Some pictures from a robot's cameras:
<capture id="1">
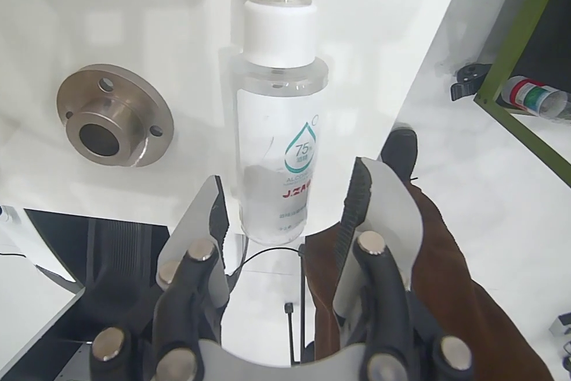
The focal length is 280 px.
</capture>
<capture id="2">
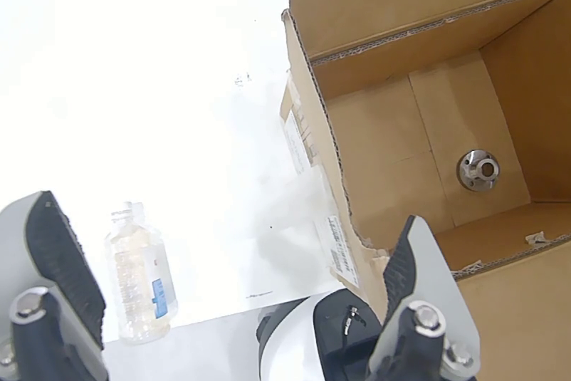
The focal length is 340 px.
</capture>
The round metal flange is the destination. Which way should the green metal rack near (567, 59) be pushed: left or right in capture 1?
Left.
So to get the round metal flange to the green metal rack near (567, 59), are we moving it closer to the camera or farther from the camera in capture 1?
Farther.
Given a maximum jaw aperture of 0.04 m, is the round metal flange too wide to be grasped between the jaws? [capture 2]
Yes.
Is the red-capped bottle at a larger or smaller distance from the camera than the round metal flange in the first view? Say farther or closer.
Farther.
